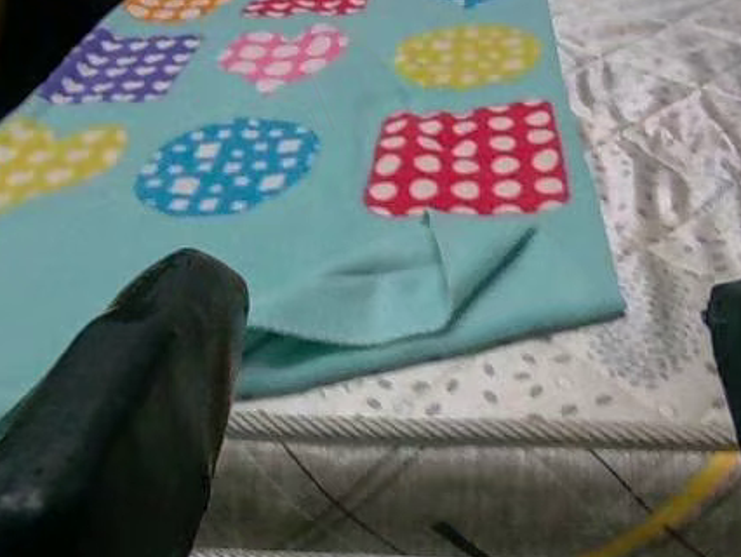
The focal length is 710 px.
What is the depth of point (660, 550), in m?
0.324
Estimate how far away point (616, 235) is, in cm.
44.3
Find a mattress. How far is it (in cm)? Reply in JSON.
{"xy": [524, 509], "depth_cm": 32.8}
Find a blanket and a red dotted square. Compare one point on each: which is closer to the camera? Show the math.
Blanket: pixel (320, 105), depth ≈ 59.2 cm
Red dotted square: pixel (486, 161), depth ≈ 51.1 cm
Compare the depths: 51.1 < 59.2
Closer: red dotted square
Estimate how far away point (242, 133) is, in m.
0.567
